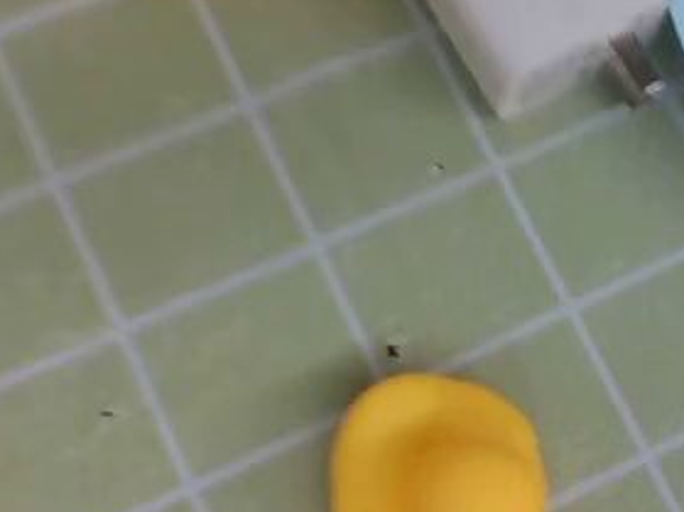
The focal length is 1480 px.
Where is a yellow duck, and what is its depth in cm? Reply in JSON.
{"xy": [437, 469], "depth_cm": 30.1}
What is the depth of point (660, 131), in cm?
36.9
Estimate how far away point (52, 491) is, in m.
0.33
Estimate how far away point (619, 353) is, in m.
0.35
